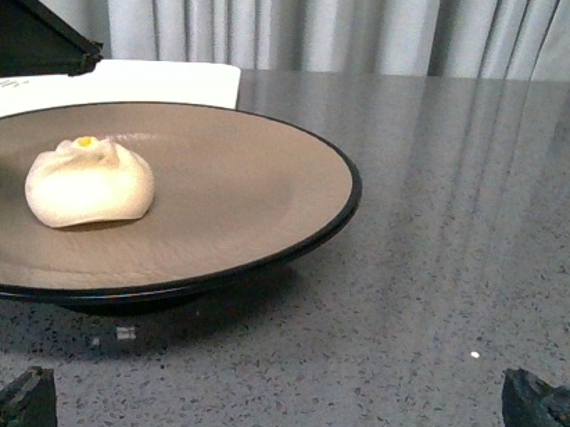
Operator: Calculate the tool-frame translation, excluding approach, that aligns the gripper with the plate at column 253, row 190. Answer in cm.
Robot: Right 0.8 cm / down 4.5 cm.
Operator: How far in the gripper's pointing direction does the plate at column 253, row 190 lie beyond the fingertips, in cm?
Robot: Roughly 19.7 cm.
